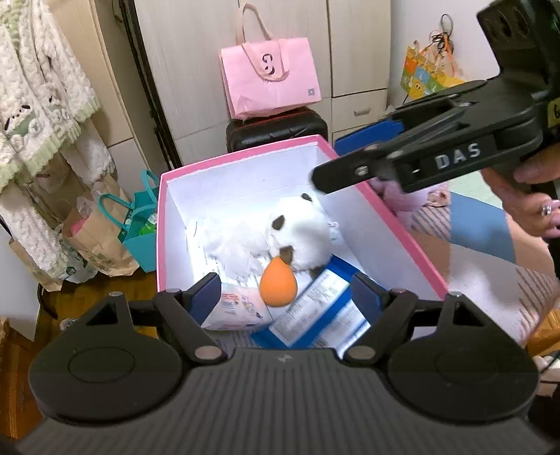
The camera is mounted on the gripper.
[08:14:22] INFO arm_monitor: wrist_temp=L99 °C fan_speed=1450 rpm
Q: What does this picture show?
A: It shows a black gripper over an open, pink-rimmed bin of assorted items in a cluttered room, with a hand holding a dark device nearby.
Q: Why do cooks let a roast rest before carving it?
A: To help it keep its juices
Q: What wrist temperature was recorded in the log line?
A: The recorded wrist temperature was L99 °C.
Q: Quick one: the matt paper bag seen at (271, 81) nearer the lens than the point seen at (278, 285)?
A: No
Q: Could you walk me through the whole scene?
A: A white bin with a pink rim sits in the middle, holding a rounded orange item, a blue and white packet and some white items. Around it are a pink bag, a teal container, a brown paper bag and lacy fabric in what looks like a cluttered room. Black gripper parts show at the bottom, and a hand holds a dark device at the upper right.
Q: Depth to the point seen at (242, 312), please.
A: 229 millimeters, roughly.
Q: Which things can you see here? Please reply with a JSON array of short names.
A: ["white bin with a coloured rim", "rounded orange item", "blue and white packet", "white fluffy-looking item with dark spots", "pink carrier bag", "teal container with handles", "brown paper bag", "lacy patterned fabric", "black gripper", "hand"]
